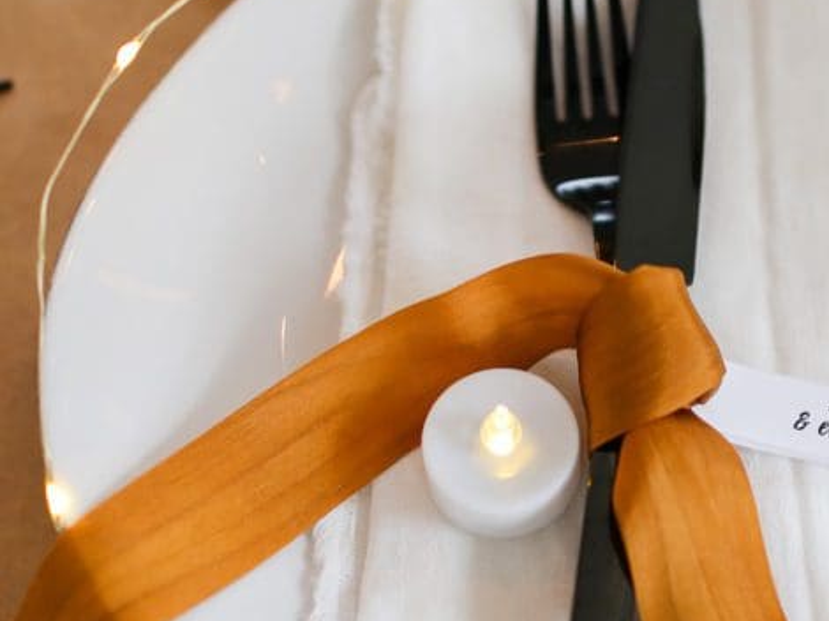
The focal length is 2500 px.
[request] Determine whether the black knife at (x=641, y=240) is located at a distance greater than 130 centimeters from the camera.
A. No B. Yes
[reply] A
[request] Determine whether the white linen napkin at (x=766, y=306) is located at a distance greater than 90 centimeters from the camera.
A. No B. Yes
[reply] A
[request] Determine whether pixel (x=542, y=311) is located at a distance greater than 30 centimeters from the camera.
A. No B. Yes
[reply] B
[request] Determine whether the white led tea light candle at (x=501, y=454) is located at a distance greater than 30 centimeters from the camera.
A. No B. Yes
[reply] B
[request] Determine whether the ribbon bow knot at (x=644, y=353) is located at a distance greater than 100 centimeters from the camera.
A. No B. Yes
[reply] A
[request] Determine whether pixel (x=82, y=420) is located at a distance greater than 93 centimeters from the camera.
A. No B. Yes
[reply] A
